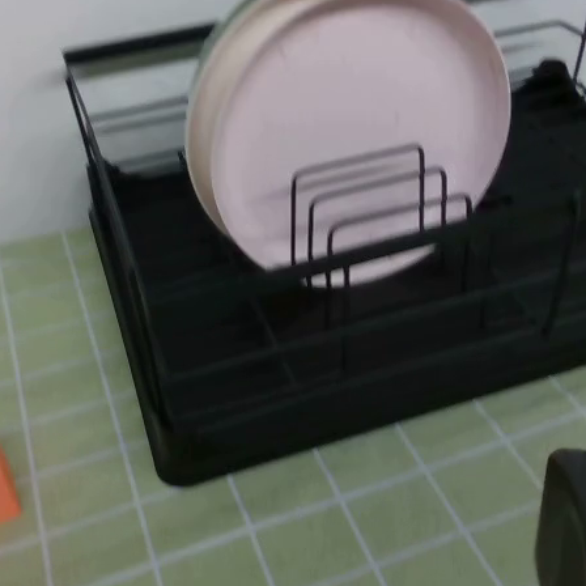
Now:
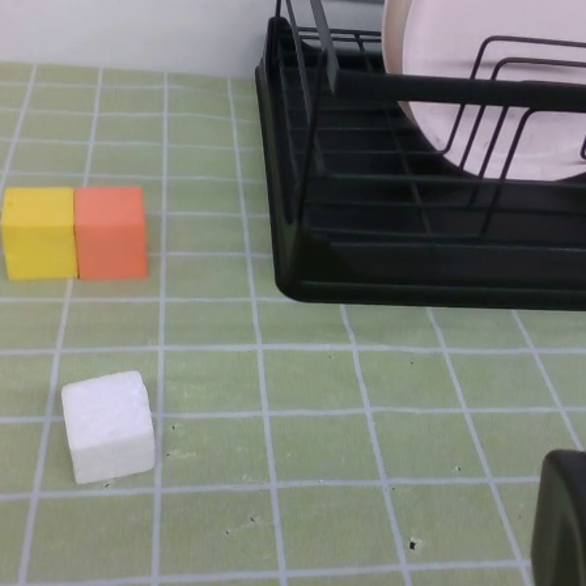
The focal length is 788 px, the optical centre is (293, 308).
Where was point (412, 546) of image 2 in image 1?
out of view
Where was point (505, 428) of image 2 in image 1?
[416, 574]
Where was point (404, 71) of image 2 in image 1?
[224, 214]
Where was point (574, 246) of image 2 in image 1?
[434, 346]
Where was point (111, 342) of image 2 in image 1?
out of view
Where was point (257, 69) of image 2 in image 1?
[90, 214]
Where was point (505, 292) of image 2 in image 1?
[382, 413]
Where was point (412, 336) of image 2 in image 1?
[305, 493]
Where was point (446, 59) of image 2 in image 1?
[264, 193]
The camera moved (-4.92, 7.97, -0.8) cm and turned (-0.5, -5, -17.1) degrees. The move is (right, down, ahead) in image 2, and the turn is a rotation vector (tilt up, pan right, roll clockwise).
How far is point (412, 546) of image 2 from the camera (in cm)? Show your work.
In image 1: out of view, so can't triangulate
Depth ≈ 31.9 cm
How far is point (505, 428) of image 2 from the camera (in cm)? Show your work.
In image 1: (416, 574)
Lens distortion: small
Without the rotation = (416, 574) rotated by (0.5, 5, 17.1) degrees = (402, 605)
Shift in y = 605 − 428 = 177 px
Pixels from centre = 605 − 308 = 297 px
Depth = (focal length × move down − pixels from centre × move ahead) ÷ shift = (788 × 7.97 − 297 × (-0.8)) ÷ 177 = (6280.36 − (-237.6)) ÷ 177 = 6517.96 ÷ 177 = 36.8 cm
